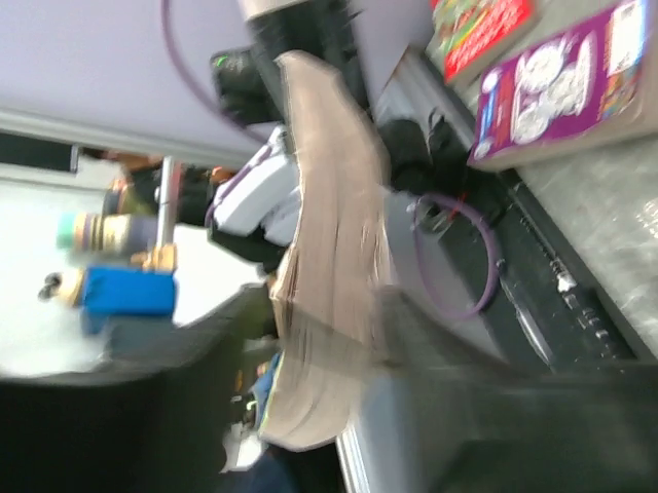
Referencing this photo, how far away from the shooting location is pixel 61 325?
2.29 meters

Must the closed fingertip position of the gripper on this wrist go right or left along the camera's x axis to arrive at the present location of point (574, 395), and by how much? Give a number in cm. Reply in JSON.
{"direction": "right", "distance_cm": 2.5}

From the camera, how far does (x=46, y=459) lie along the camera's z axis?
4.3 cm

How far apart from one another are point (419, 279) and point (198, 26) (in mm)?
510

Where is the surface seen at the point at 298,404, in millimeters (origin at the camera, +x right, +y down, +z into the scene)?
(-14, 57, 144)

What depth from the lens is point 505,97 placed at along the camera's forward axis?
48.8 cm

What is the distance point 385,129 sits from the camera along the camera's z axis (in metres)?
0.51

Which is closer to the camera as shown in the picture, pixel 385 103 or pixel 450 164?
pixel 450 164

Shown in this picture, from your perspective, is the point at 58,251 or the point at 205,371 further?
the point at 58,251

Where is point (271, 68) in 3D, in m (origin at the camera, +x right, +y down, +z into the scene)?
(-0.045, -0.121, 0.275)

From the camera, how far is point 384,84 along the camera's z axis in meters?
0.78

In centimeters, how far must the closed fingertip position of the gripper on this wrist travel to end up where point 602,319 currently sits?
36.0

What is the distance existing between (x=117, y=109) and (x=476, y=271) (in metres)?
0.63

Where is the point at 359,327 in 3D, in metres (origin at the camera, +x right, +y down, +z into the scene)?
(0.007, 0.027, 0.130)

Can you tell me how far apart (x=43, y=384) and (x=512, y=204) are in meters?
0.52

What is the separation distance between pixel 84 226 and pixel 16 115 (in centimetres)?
227.0

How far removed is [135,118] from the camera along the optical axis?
2.272 feet

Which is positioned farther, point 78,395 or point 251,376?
point 251,376

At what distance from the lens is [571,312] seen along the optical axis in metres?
0.41

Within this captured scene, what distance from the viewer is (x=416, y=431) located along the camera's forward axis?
0.264 feet

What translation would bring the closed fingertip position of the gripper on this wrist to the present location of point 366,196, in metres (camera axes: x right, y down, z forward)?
(0.017, -0.038, 0.013)

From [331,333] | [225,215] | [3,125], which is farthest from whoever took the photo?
[3,125]

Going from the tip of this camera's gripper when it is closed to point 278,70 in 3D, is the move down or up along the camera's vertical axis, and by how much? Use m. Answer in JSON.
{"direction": "up", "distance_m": 0.136}

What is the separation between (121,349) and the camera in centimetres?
212.2

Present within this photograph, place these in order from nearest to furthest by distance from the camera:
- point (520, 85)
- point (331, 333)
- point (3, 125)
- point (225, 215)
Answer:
point (331, 333), point (225, 215), point (520, 85), point (3, 125)

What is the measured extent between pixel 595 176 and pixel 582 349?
176mm

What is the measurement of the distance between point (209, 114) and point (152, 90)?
0.320ft
